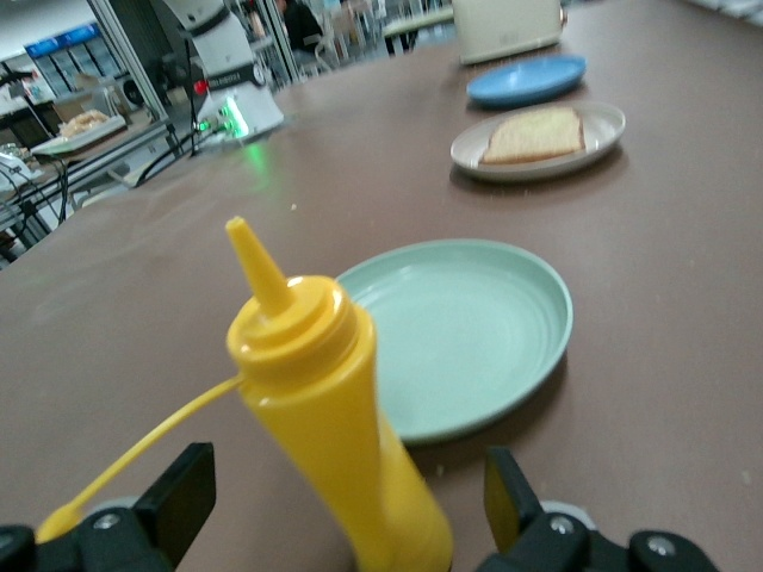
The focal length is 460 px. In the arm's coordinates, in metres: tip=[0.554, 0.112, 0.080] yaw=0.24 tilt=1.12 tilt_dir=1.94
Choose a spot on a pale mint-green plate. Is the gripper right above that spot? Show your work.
Pale mint-green plate: at (472, 315)
Where the gripper would land: (354, 455)
Error right in the image ≈ 0.058 m
Error up in the image ≈ 0.166 m
Image right, in the arm's axes = (cos(yaw), sin(yaw)) = (cos(0.24), sin(0.24)) = (0.971, 0.238)
Image up, in the arm's axes = (-sin(yaw), cos(yaw)) = (-0.238, 0.971)
Move = error right × image right + error up × image up = 0.058 × (0.971, 0.238) + 0.166 × (-0.238, 0.971) = (0.017, 0.175) m
New position = tip + move = (0.554, 0.112) + (0.017, 0.175) = (0.571, 0.287) m
Distance to move = √(0.017² + 0.175²) = 0.176 m
Lined up (within 0.02 m)? 0.176 ≥ 0.02, so no
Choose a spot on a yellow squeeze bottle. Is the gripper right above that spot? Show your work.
Yellow squeeze bottle: at (301, 340)
Where the gripper would land: (354, 455)
Error right in the image ≈ 0.007 m (as if seen from straight overhead; perspective puts the point's pixel left of the landing spot)
Error up in the image ≈ -0.012 m (as if seen from straight overhead; perspective puts the point's pixel above the landing spot)
Image right, in the arm's axes = (cos(yaw), sin(yaw)) = (cos(0.24), sin(0.24)) = (0.971, 0.238)
Image up, in the arm's axes = (-sin(yaw), cos(yaw)) = (-0.238, 0.971)
Move = error right × image right + error up × image up = 0.007 × (0.971, 0.238) + (-0.012) × (-0.238, 0.971) = (0.010, -0.010) m
New position = tip + move = (0.554, 0.112) + (0.010, -0.010) = (0.564, 0.102) m
Distance to move = √(0.010² + (-0.010)²) = 0.014 m
Lined up (within 0.02 m)? 0.014 < 0.02, so yes
